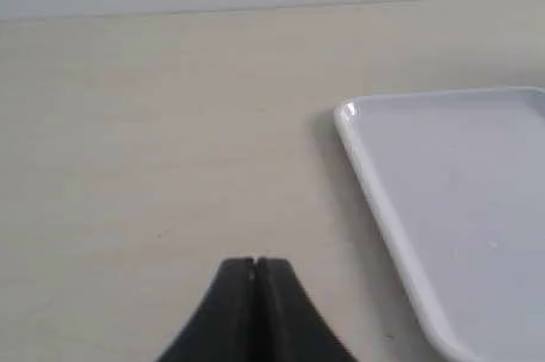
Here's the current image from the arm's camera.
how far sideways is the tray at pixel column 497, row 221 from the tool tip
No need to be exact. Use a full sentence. The off-center distance of the tray at pixel column 497, row 221 from the gripper centerline is 15 centimetres right.
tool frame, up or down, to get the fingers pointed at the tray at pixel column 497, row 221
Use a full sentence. For pointing at the tray at pixel column 497, row 221, the required vertical shift in the gripper's frame is down.
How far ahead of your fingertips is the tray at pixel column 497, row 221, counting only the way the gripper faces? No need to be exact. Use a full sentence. Ignoring sideways offset, the tray at pixel column 497, row 221 is ahead of the fingertips along the approach axis by 22 centimetres.
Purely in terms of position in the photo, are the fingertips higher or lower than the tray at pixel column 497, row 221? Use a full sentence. The fingertips are lower in the photo.
